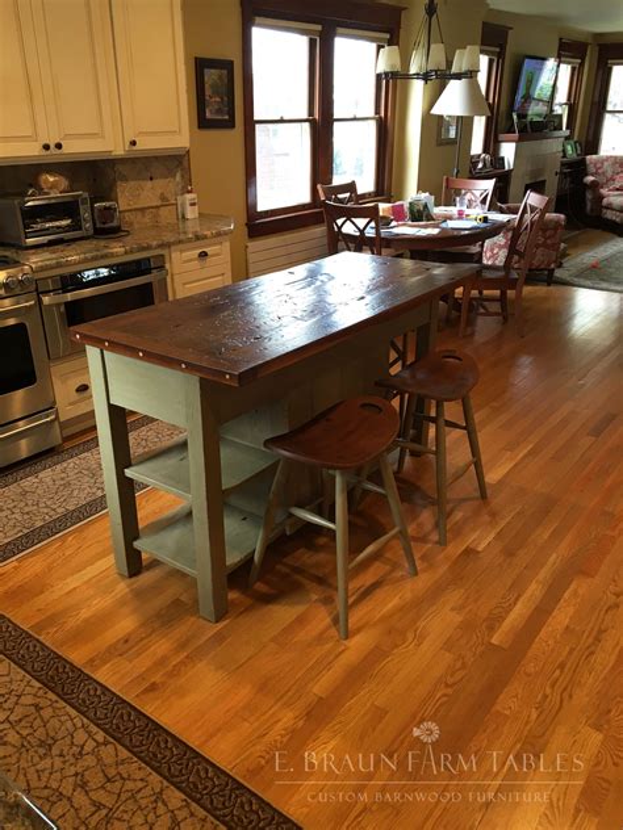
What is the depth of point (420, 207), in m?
5.04
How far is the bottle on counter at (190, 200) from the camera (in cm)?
412.9
